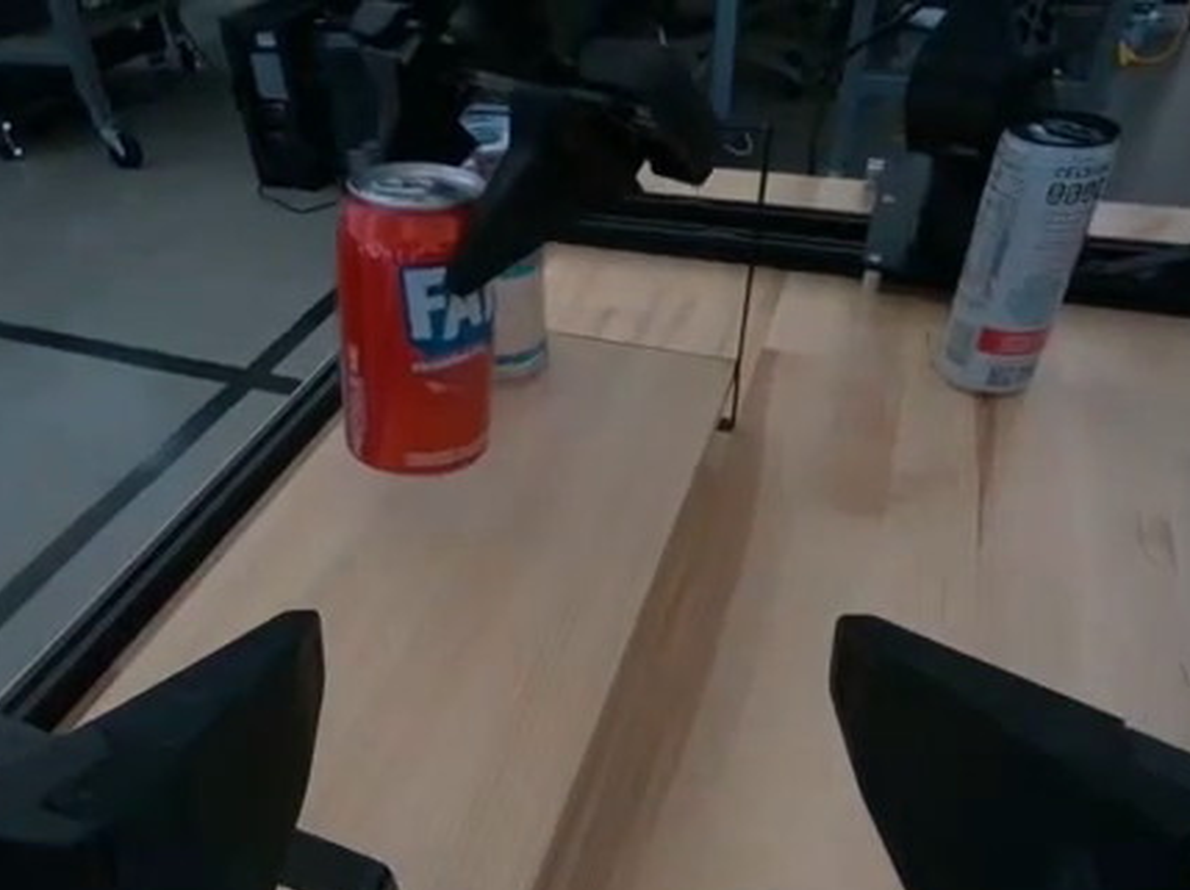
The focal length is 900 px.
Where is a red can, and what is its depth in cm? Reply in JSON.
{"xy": [417, 356], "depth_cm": 35.9}
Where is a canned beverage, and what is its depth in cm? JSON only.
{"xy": [522, 334], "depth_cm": 50.2}
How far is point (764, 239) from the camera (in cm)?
71.0
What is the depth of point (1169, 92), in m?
3.385
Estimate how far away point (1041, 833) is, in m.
0.074
